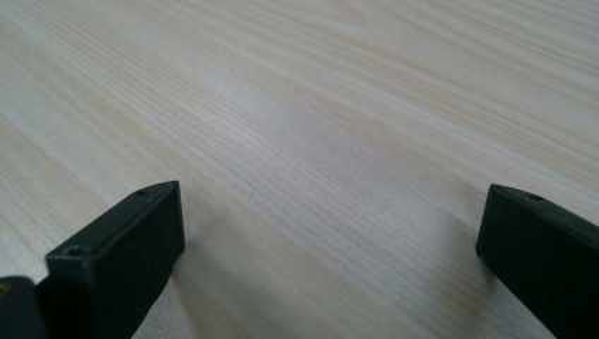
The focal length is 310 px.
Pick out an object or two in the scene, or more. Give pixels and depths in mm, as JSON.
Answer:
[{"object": "table", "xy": [318, 106], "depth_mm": 125}]

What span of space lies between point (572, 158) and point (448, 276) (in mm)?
69

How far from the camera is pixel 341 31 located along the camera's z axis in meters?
0.144

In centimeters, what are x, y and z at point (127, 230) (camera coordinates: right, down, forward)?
(-3.4, 1.2, 6.1)

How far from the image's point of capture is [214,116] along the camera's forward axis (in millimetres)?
123

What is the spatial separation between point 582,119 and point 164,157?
16.4cm

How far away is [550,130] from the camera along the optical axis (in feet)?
0.391

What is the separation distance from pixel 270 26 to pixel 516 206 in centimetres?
12.5

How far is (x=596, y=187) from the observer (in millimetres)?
108

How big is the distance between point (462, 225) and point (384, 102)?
0.055m

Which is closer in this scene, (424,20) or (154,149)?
(154,149)

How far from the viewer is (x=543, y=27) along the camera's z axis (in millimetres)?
144

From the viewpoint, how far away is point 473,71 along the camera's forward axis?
13.3 centimetres

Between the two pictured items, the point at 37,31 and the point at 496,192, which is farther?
the point at 37,31

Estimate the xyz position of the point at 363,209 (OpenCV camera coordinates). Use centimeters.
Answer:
(2.3, 1.4, 10.6)

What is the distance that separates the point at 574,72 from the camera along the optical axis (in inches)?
5.19

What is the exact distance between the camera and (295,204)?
107 millimetres
